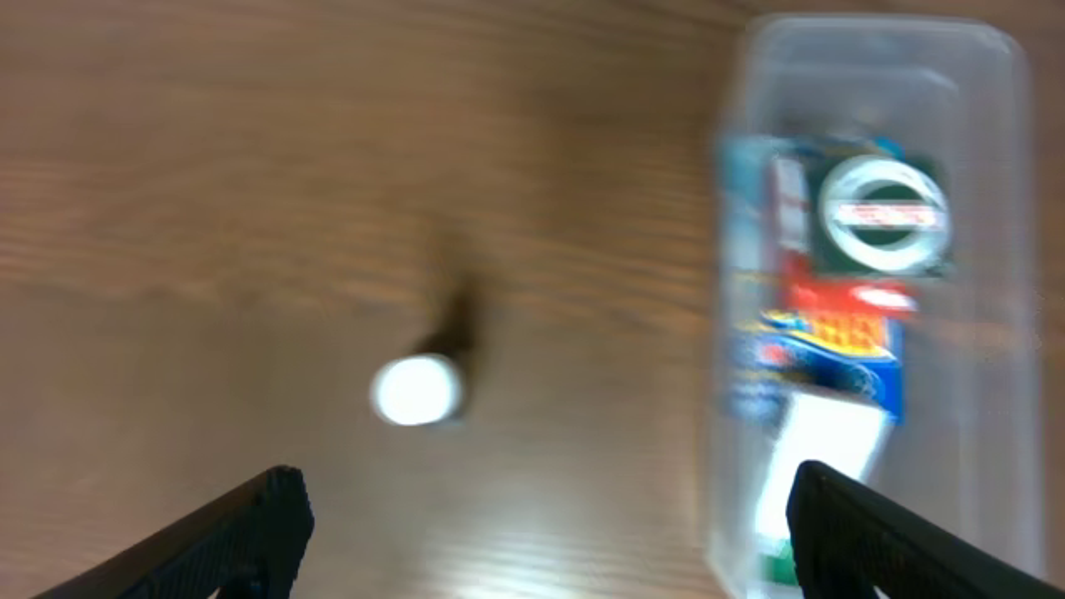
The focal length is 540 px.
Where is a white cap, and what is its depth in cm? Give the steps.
Position in the image: (416, 388)
Opposite edges: (416, 355), (416, 425)
Size in pixels = 425 - 355 = 70 px
True size ≈ 3.1 cm
Depth = focal length * true size / size in pixels = 540 * 3.1 / 70 = 23.9 cm
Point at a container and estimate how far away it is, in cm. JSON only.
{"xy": [907, 82], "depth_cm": 27.2}
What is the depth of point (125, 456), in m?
0.344
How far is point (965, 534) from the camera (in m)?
0.338
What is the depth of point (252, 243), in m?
0.356
